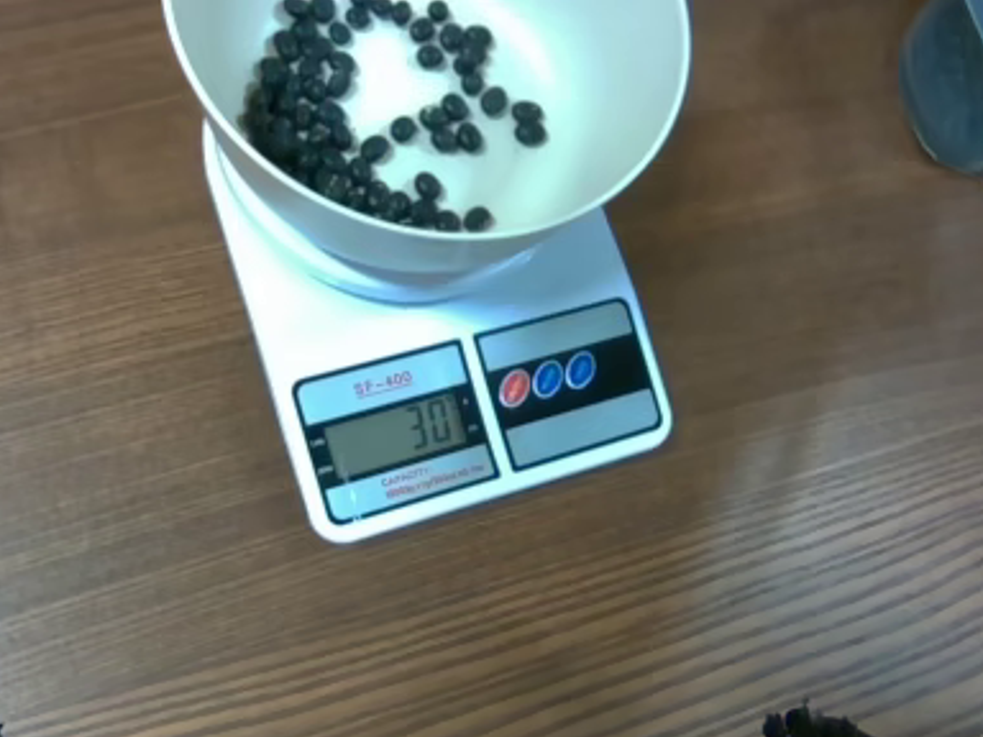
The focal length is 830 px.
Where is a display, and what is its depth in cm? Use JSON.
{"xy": [403, 433], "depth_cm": 31.3}
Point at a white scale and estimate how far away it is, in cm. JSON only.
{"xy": [462, 397], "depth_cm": 31.8}
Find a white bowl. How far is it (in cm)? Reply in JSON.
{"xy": [592, 57], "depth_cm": 30.7}
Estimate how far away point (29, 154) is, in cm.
32.8
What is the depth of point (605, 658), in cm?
32.9
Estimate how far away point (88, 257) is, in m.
0.324
